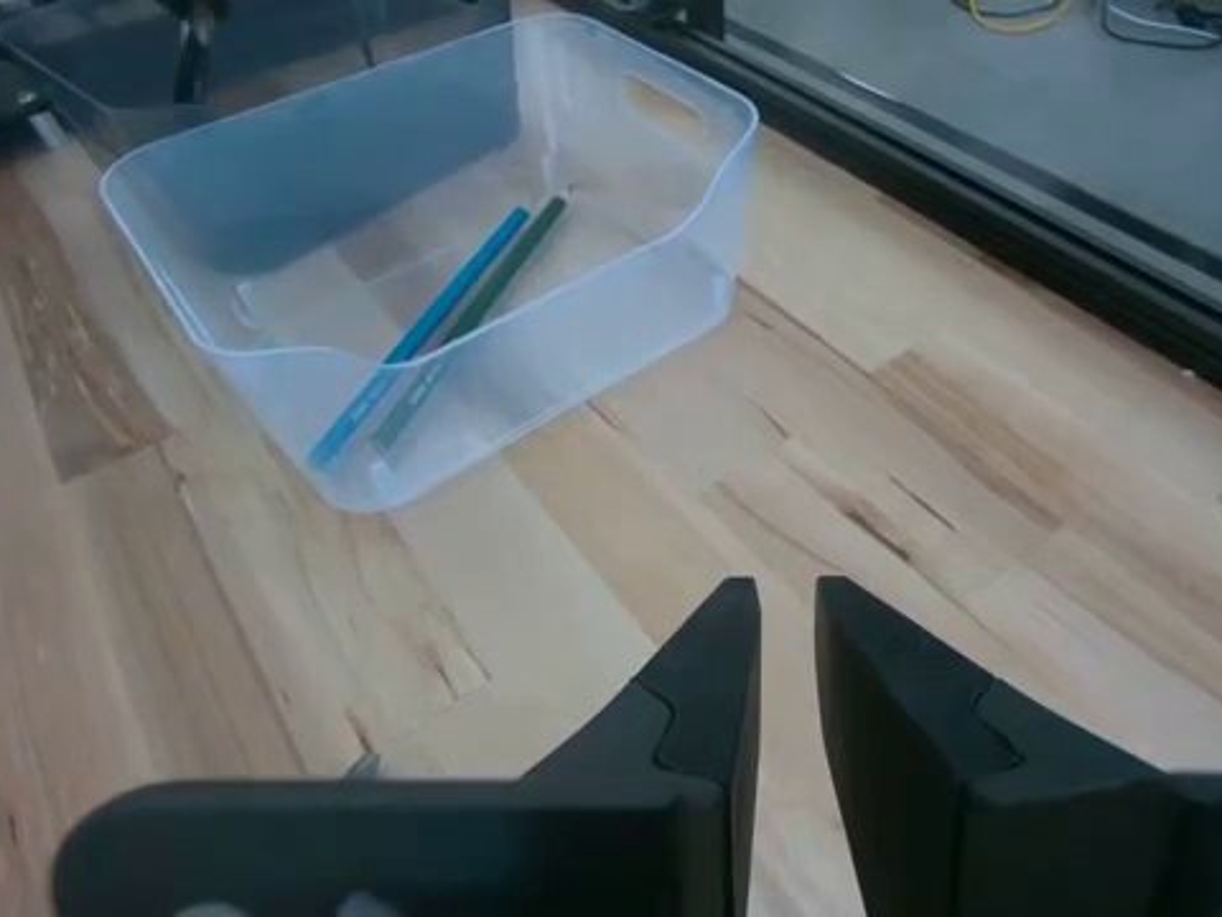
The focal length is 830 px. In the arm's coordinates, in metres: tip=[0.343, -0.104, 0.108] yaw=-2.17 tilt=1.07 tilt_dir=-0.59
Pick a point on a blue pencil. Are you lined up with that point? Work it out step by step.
Blue pencil: at (444, 304)
Where the gripper would land if it went straight down: (751, 872)
Offset right in the picture ≈ -0.119 m
Offset up in the picture ≈ 0.211 m
Picture right, in the arm's axes = (cos(yaw), sin(yaw)) = (cos(-2.17), sin(-2.17)) = (-0.564, -0.826)
Picture up, in the arm's axes = (-sin(yaw), cos(yaw)) = (0.826, -0.564)
Move = offset right × picture right + offset up × picture up = -0.119 × (-0.564, -0.826) + 0.211 × (0.826, -0.564) = (0.241, -0.021) m
New position = tip + move = (0.343, -0.104) + (0.241, -0.021) = (0.584, -0.125) m
Length of the move = √(0.241² + (-0.021)²) = 0.242 m
Lined up (within 0.02 m)? 0.242 ≥ 0.02, so no
